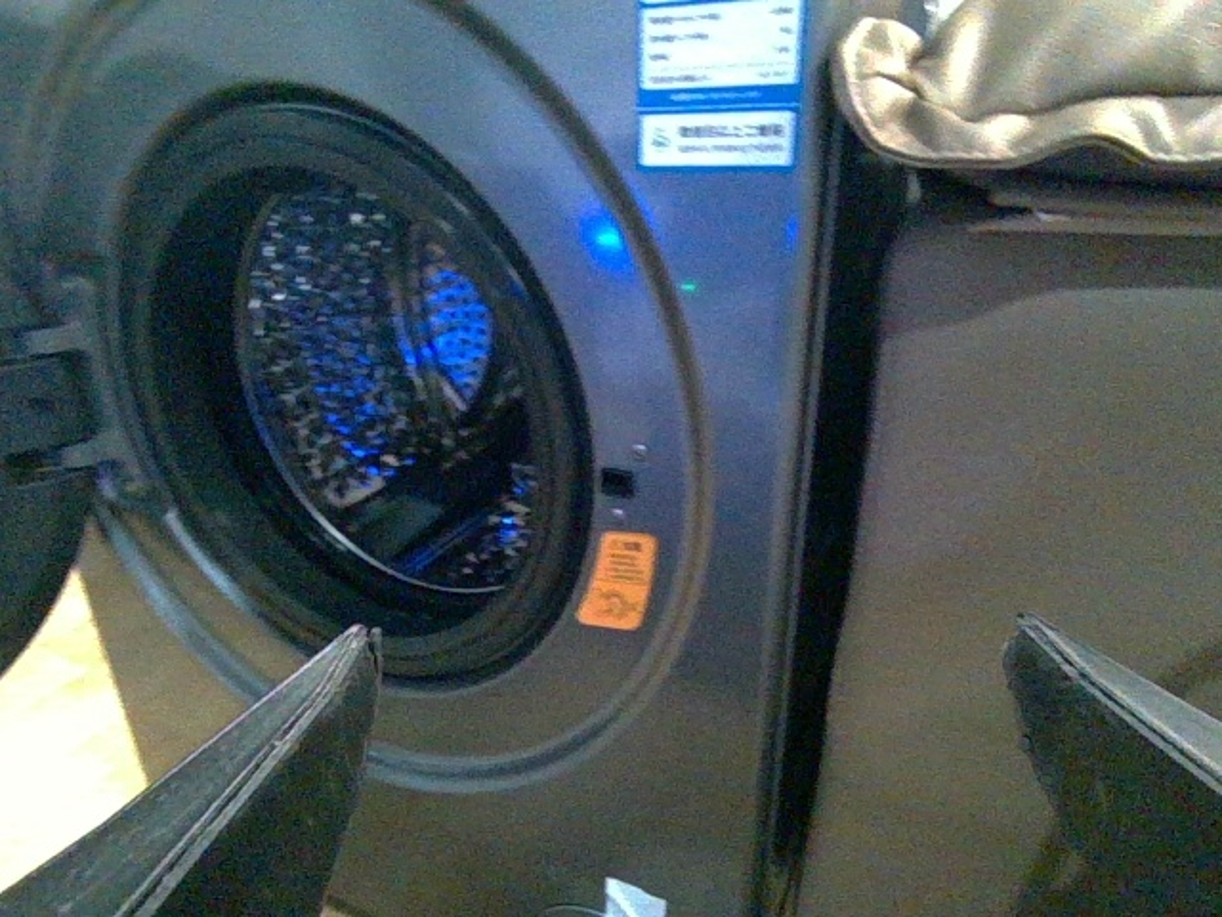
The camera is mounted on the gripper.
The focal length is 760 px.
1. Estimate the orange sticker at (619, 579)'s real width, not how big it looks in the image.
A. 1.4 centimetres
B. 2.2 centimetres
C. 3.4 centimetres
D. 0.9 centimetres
C
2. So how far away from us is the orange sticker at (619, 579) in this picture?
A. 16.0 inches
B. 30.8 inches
A
